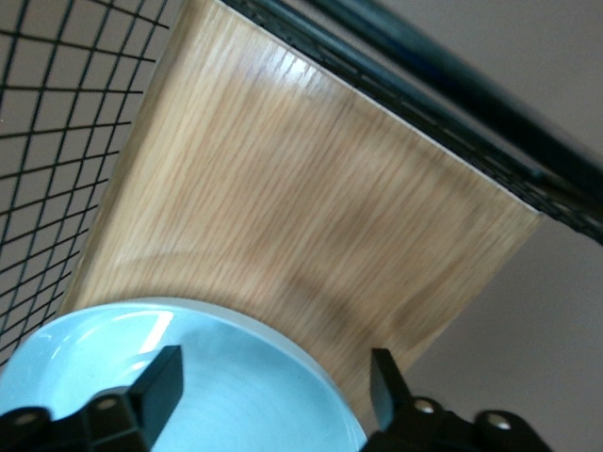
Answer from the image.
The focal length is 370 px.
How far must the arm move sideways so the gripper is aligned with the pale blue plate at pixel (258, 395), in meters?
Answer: 0.010 meters left.
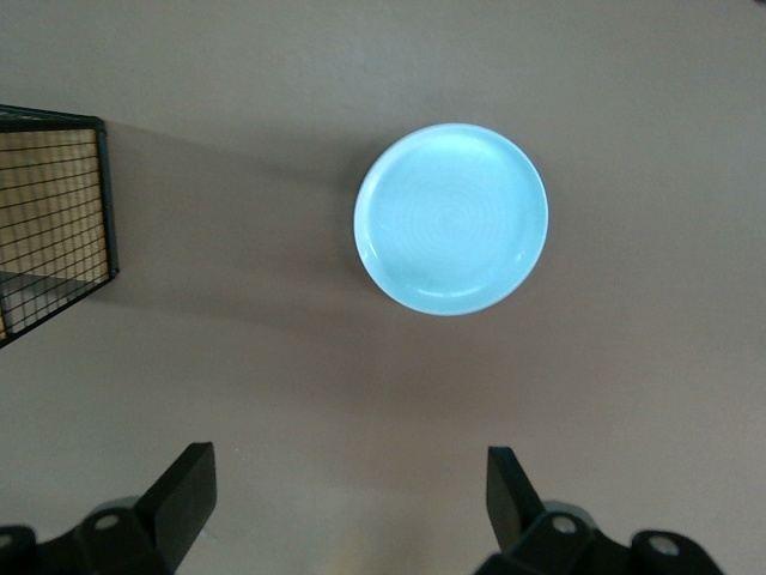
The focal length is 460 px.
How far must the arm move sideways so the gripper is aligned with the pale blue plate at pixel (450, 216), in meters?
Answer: 0.077 meters right.
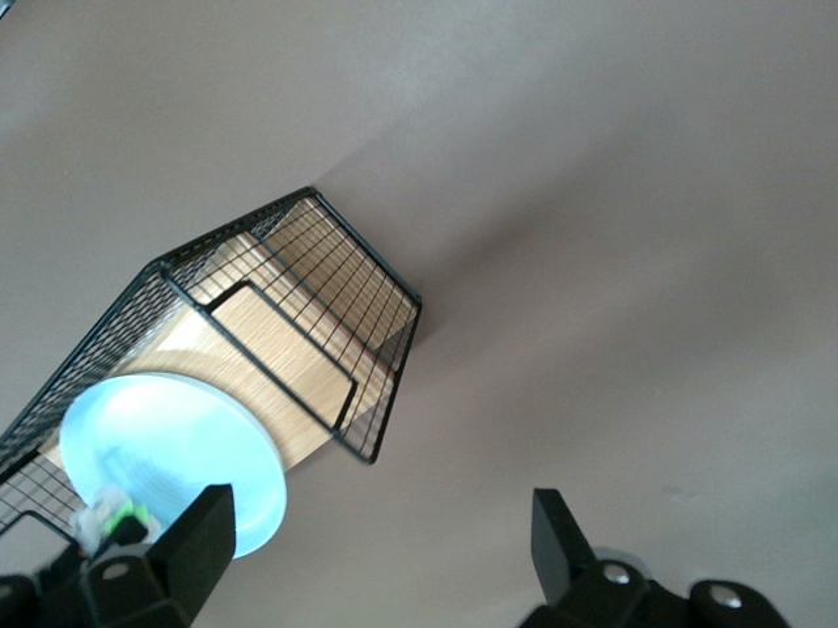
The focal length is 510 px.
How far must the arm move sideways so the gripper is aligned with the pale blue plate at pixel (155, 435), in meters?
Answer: 0.200 meters left.
